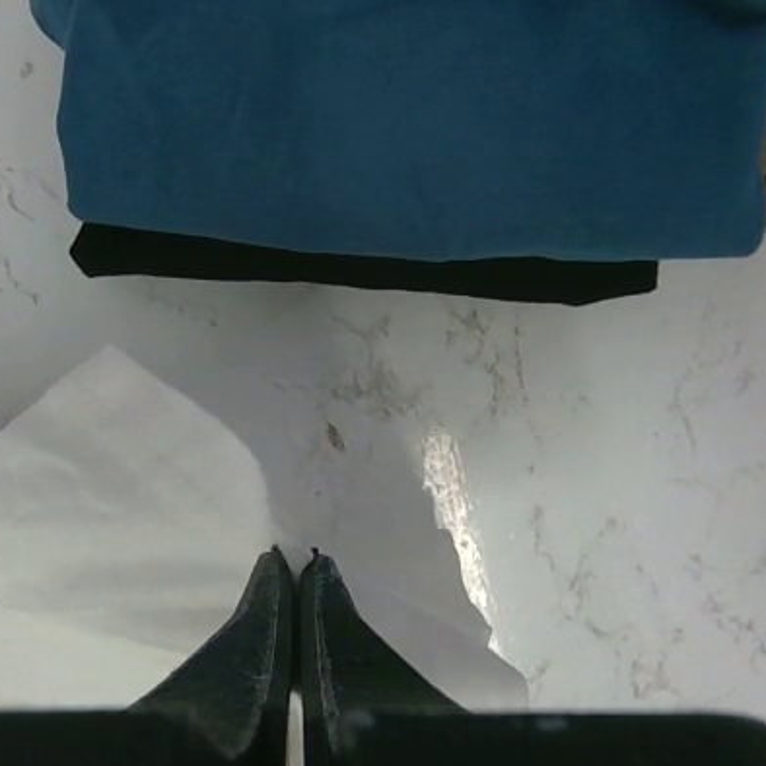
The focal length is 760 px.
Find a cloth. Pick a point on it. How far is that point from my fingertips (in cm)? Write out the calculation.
Where the fingertips would meet: at (299, 575), depth ≈ 14.9 cm
Cloth: at (436, 131), depth ≈ 22.7 cm
Ahead = object depth - fingertip depth = 22.7 - 14.9 = 7.8 cm
Right of the fingertips ≈ 4.0 cm
Down from the fingertips ≈ -12.2 cm
Total distance = √(ahead² + right² + down²) = √(7.8² + 4.0² + (-12.2)²) = 15.0 cm
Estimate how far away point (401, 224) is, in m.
0.242
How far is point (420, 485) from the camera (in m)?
0.323
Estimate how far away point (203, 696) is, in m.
0.082
